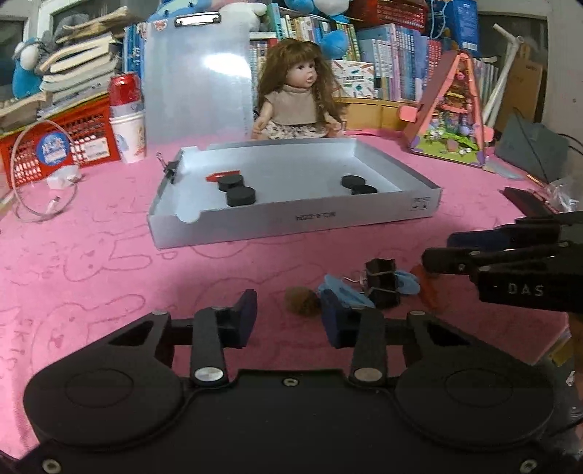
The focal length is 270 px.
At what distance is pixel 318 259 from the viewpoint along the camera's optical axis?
0.22 metres

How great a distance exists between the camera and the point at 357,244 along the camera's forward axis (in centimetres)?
24.3

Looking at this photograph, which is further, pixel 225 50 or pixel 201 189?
pixel 225 50

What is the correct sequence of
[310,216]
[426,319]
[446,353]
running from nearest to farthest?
1. [446,353]
2. [426,319]
3. [310,216]

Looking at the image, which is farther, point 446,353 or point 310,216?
point 310,216

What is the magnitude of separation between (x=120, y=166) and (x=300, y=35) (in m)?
0.52

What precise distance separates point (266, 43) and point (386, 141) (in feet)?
1.19

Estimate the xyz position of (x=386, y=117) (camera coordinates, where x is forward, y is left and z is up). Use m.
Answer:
(0.641, -0.252, 0.293)

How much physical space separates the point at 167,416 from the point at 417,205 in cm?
28.8

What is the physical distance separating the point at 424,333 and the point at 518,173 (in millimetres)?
707

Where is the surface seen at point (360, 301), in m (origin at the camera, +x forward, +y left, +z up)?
(0.169, -0.046, -0.047)

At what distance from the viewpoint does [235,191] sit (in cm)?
30.2

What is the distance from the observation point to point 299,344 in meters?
0.15

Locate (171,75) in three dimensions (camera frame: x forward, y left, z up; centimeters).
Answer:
(45.3, 24.2, 31.5)

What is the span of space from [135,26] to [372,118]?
0.61 meters

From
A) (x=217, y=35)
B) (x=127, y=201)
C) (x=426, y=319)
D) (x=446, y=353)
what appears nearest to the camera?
(x=446, y=353)

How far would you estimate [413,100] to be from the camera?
682mm

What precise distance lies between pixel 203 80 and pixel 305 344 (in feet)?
1.71

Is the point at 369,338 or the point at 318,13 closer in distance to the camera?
the point at 369,338

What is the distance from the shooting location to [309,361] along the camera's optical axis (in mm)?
144

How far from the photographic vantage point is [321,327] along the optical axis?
6.47 inches

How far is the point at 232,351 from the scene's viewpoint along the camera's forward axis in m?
0.15

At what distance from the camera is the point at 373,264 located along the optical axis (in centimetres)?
18.2
